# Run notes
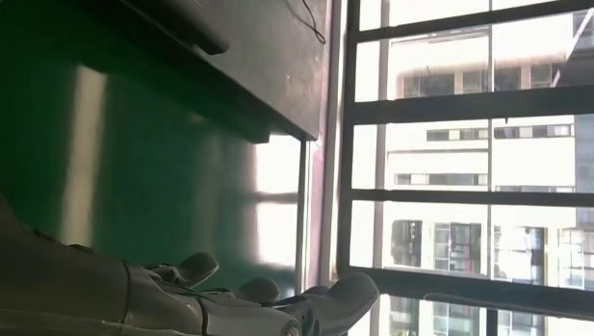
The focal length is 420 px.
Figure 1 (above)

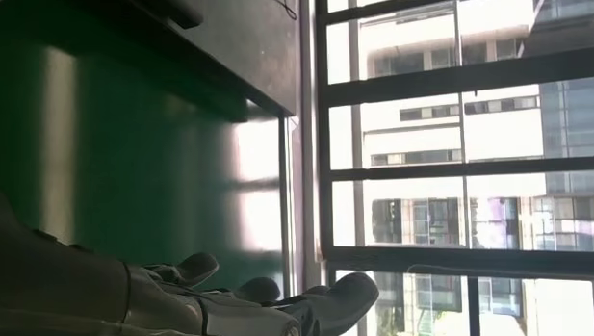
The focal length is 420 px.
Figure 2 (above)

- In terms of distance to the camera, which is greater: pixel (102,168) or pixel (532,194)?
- Pixel (532,194) is further away.
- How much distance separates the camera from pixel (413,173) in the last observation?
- Looks like 2.32 m.
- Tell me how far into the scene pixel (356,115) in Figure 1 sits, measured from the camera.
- The depth is 2.42 m.
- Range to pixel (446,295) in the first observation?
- Roughly 2.15 m from the viewpoint.
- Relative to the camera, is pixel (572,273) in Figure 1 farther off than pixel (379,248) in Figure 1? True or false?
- False
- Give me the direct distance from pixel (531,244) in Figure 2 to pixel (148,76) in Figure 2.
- Best guess: 2.18 m.
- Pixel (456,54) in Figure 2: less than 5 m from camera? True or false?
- True
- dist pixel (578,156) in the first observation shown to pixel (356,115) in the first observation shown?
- I'd say 1.08 m.
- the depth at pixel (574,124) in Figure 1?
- Around 2.09 m.
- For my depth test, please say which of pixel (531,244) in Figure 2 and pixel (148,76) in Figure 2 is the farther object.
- Looks like pixel (531,244) in Figure 2.
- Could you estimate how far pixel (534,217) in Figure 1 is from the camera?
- I'd estimate 2.11 m.
